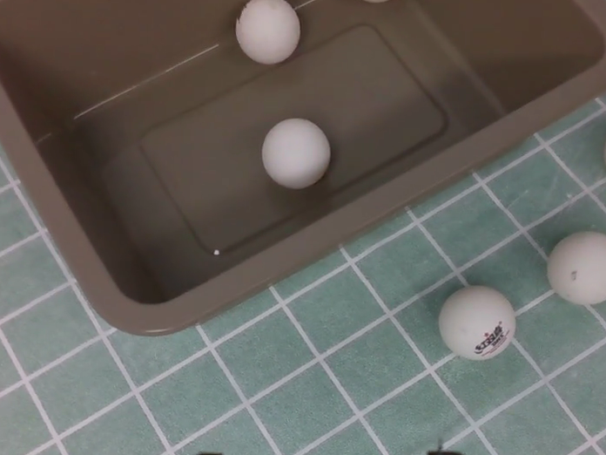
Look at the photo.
Input: Is the ball at <477, 313> more than 8 cm wide, edge to edge? Return a boolean.
Output: False
Input: Camera distance of the ball at <477, 313>? Answer in a sentence.
Output: The range from the camera to the ball at <477, 313> is 40.9 cm.
